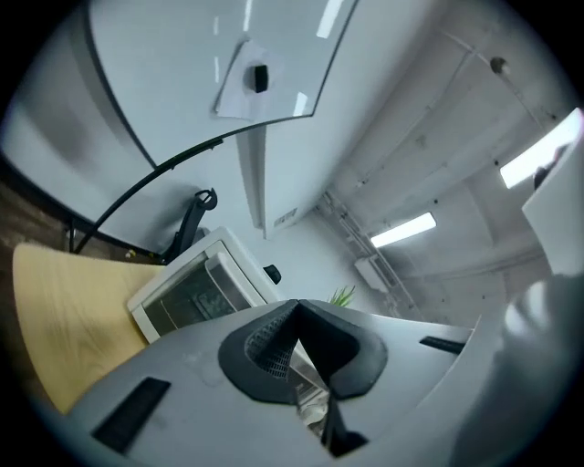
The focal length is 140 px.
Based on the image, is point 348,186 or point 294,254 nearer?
point 348,186

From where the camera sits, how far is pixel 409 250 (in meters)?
2.27

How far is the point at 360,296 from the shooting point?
10.326ft

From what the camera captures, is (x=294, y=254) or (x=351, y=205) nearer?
(x=351, y=205)

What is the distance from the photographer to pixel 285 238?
3.24 metres

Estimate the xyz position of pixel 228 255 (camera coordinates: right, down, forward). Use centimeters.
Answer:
(-10.1, 3.6, 19.7)

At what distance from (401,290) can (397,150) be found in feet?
10.13

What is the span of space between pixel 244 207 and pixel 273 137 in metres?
1.01

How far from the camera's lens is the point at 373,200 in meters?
2.32

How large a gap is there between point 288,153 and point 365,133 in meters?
1.34

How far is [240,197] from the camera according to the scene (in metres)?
1.46

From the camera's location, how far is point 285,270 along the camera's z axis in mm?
3020

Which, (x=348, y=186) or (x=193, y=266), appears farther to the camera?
(x=348, y=186)

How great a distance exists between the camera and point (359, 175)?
2.09 meters

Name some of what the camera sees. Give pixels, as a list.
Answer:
- oven [193,291]

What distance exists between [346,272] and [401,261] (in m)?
1.34

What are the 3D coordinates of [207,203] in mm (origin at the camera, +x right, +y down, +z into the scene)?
(-649, -215, 916)

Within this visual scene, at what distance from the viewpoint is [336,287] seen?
3115 mm
